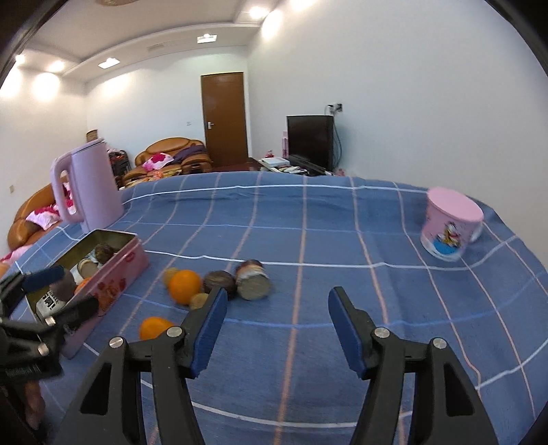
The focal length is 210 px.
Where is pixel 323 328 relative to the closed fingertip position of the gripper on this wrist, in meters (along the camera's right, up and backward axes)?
(0.042, -0.047, -0.046)

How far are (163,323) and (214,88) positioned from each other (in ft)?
14.767

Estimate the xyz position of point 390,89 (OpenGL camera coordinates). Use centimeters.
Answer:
(67.2, 86.2, -87.7)

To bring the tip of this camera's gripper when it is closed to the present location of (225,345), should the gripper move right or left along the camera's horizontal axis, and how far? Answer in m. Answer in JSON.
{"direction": "left", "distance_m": 0.047}

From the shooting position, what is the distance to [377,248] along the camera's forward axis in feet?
0.921

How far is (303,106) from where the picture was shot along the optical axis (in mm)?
1875

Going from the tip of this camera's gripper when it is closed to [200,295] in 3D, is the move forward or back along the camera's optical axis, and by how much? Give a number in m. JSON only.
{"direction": "forward", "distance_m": 0.064}

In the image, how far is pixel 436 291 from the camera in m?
0.197

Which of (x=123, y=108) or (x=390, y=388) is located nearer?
(x=390, y=388)

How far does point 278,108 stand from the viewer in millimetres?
2439

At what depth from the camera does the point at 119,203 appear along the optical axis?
435mm

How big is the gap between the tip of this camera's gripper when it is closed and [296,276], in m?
0.117

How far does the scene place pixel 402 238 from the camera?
29.9 centimetres

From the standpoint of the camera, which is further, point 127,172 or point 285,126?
point 127,172

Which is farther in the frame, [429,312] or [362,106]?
[362,106]

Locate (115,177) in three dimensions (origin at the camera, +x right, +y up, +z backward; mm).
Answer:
(-2689, 977, -2675)

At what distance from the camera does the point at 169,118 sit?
3.254 meters

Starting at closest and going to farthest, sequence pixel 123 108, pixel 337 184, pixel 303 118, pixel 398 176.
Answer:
pixel 337 184 < pixel 398 176 < pixel 303 118 < pixel 123 108

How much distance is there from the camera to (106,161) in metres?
0.363

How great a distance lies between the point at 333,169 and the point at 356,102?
573mm

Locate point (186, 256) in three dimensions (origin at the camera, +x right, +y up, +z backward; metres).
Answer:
(-0.129, -0.030, -0.283)

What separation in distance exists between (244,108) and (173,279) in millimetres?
4466

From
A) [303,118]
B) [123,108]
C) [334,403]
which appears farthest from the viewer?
[123,108]

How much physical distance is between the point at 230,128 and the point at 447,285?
14.585 ft

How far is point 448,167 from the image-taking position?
0.717 meters

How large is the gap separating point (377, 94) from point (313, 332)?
1.407 meters

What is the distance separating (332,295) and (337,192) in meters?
0.281
